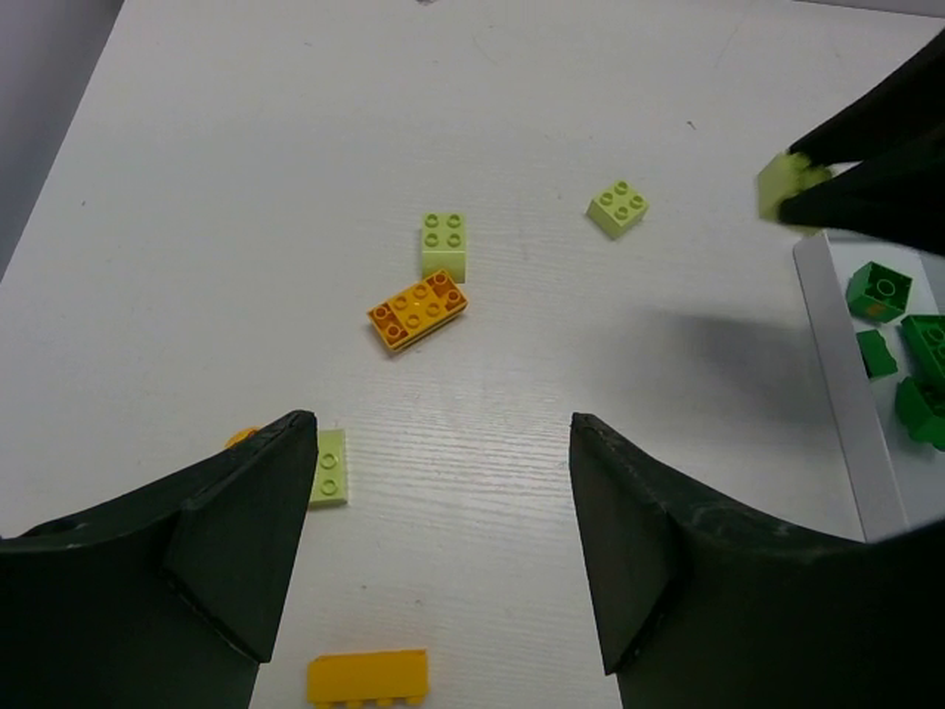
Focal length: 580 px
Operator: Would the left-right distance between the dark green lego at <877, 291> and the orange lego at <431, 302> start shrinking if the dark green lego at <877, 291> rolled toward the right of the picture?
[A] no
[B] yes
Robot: [A]
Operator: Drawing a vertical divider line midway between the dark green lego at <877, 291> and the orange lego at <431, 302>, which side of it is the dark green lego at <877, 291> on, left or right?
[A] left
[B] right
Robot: [B]
